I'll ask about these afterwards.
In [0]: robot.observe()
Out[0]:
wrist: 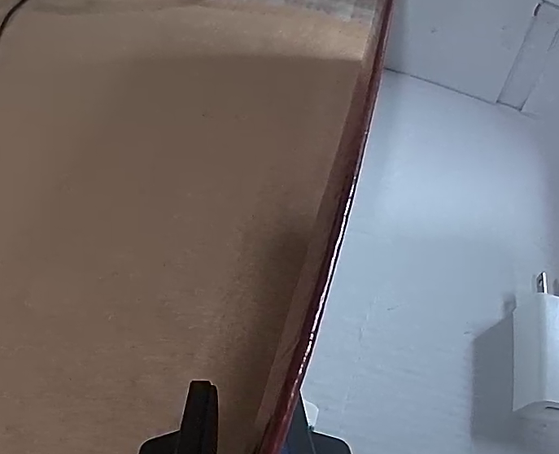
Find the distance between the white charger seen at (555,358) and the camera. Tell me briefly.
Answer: I'd estimate 0.171 m.
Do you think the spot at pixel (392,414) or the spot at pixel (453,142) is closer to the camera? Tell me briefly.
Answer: The spot at pixel (392,414) is closest.
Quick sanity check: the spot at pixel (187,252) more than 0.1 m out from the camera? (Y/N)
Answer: Y
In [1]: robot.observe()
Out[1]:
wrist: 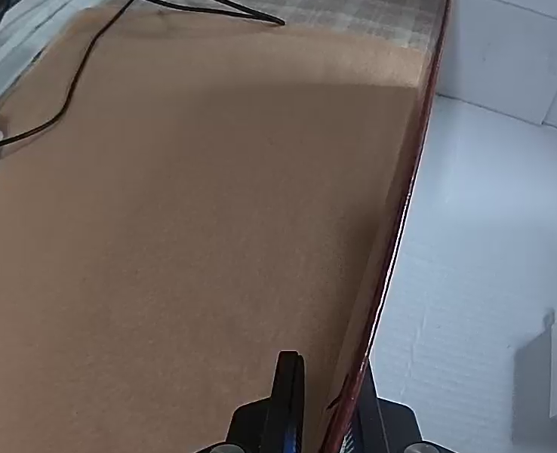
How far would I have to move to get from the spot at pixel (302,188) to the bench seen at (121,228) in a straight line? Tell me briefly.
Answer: approx 0.099 m
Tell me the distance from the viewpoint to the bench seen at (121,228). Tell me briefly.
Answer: Approximately 0.238 m.
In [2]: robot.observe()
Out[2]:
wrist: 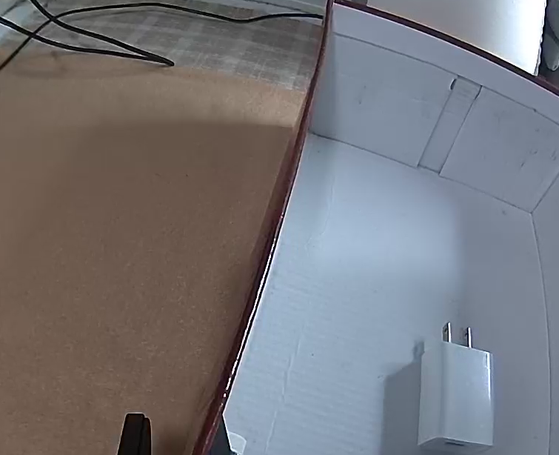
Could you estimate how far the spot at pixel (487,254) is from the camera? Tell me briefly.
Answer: It's 0.279 m away.
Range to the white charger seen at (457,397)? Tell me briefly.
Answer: 0.187 m, roughly.
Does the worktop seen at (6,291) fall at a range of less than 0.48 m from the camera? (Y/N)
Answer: Y
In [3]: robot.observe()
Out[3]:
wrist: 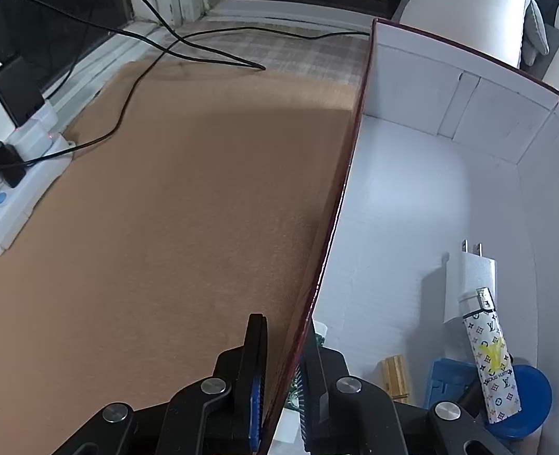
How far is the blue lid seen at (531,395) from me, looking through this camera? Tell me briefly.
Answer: 0.132 m or so.
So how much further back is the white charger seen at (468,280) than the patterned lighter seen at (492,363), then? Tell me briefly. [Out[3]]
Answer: The white charger seen at (468,280) is farther by 0.040 m.
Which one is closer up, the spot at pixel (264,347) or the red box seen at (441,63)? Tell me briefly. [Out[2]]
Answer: The closer one is the spot at pixel (264,347).
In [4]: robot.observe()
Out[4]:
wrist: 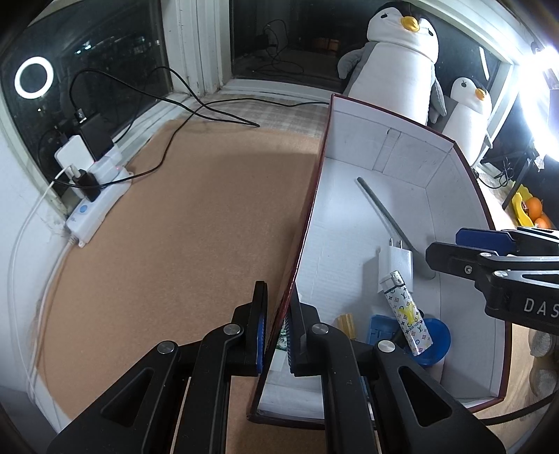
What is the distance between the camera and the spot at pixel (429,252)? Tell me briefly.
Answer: Depth: 0.116 m.
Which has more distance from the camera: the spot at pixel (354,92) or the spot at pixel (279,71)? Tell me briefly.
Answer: The farther one is the spot at pixel (279,71).
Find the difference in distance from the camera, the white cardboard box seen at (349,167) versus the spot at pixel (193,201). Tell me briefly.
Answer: Roughly 0.045 m farther from the camera.
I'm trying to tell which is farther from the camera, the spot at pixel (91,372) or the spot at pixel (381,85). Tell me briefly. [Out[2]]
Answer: The spot at pixel (381,85) is further away.
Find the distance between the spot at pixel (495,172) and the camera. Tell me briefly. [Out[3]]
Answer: It's roughly 0.262 m from the lens.
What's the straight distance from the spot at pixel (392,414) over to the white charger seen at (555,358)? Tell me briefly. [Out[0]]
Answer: I'd say 0.070 m.
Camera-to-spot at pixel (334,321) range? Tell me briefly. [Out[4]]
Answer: It's about 0.181 m away.
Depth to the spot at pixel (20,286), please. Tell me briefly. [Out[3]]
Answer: Around 0.198 m.
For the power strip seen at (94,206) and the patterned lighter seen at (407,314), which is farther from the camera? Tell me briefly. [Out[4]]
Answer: Looks like the power strip.
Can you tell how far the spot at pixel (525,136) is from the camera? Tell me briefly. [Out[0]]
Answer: It's 0.276 m away.
